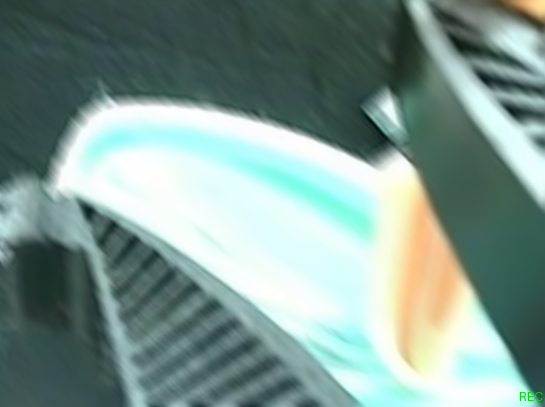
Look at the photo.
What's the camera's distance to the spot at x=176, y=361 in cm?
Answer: 10.1 cm
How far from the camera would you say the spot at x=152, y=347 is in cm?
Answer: 10.3 cm
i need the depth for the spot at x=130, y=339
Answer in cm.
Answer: 10.4 cm
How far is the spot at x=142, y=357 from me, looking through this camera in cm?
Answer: 10.1 cm
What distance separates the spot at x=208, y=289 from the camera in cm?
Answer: 11.1 cm
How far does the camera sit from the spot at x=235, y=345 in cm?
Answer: 10.3 cm
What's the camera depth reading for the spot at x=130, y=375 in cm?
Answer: 9.8 cm
